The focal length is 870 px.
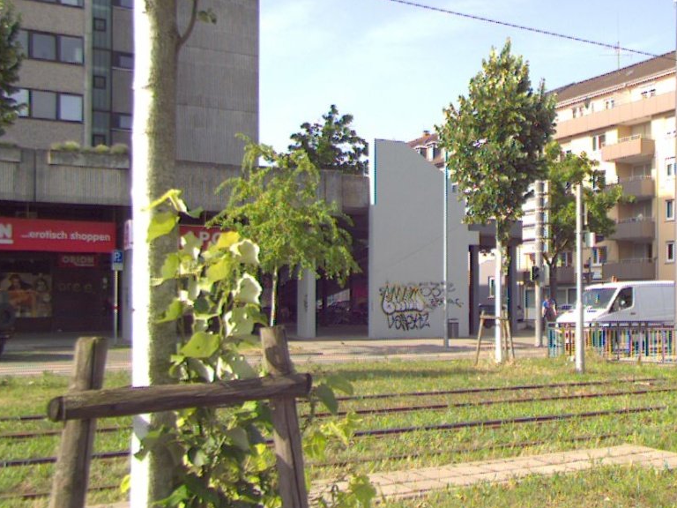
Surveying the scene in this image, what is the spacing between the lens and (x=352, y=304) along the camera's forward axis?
53348 mm

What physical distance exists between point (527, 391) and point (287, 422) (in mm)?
3854

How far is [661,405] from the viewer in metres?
10.4

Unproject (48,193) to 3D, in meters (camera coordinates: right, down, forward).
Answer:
(-10.00, -2.01, 31.75)

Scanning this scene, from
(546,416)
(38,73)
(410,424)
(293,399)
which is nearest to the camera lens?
(410,424)

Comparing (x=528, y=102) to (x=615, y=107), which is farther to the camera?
(x=615, y=107)

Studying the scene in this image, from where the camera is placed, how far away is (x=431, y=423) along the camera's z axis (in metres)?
9.33

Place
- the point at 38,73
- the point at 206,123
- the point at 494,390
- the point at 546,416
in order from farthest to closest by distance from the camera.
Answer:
1. the point at 206,123
2. the point at 38,73
3. the point at 494,390
4. the point at 546,416

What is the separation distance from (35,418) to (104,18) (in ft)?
27.8

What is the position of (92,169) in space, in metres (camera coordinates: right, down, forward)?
(-8.66, -2.88, 32.36)

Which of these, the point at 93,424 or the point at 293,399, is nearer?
the point at 93,424

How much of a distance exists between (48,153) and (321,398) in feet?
74.4

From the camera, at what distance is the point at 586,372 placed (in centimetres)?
1496

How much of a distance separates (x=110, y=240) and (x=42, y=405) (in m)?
9.54

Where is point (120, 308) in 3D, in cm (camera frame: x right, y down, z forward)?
(-58, 14, 243)

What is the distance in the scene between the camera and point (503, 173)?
17644 mm

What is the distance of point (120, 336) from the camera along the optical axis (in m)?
2.45

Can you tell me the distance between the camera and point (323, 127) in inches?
1804

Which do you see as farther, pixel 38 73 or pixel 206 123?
pixel 206 123

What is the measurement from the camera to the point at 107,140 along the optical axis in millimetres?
2355

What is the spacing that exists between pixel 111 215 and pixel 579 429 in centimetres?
706

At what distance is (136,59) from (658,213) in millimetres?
59875

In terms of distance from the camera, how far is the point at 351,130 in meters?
45.7
